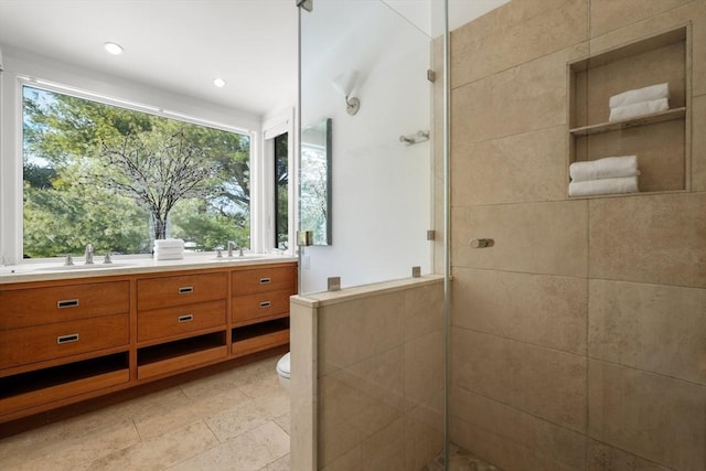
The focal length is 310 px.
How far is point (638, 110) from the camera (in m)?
1.053
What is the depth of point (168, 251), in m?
2.581
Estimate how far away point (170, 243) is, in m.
2.594
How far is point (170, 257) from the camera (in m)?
2.590
